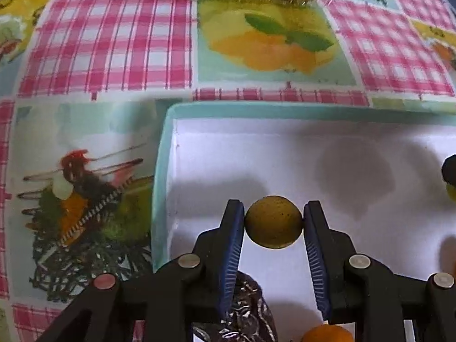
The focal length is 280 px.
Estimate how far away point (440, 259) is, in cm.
16.2
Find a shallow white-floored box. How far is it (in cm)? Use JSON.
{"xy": [163, 160], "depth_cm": 11.7}
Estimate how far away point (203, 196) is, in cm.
13.8
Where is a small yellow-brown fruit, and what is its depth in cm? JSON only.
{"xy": [274, 222], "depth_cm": 10.9}
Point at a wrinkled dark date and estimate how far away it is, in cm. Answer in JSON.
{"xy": [247, 324], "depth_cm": 9.6}
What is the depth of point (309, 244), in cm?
10.2
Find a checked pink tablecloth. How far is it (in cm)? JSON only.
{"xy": [105, 40], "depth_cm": 15.8}
